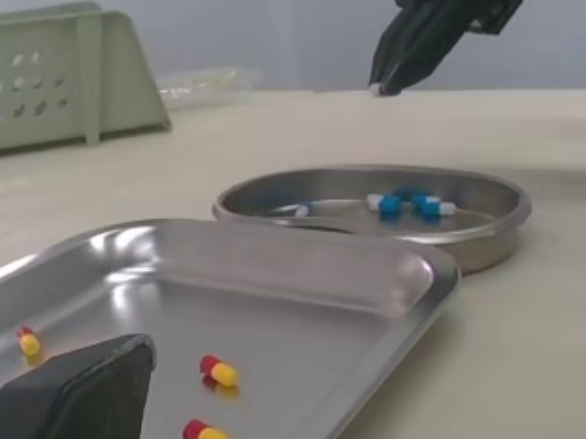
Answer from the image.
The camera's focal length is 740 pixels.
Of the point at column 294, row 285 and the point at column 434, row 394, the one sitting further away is the point at column 294, row 285.
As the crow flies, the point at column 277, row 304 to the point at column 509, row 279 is eleven centimetres.
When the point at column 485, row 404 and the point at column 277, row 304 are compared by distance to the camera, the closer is the point at column 485, row 404.
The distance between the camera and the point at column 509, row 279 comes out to thirty-five centimetres.
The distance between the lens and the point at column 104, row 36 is seventy-two centimetres.
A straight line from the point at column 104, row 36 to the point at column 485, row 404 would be fifty-seven centimetres long.
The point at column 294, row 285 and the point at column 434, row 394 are ten centimetres apart.
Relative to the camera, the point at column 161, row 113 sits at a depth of seventy-five centimetres.
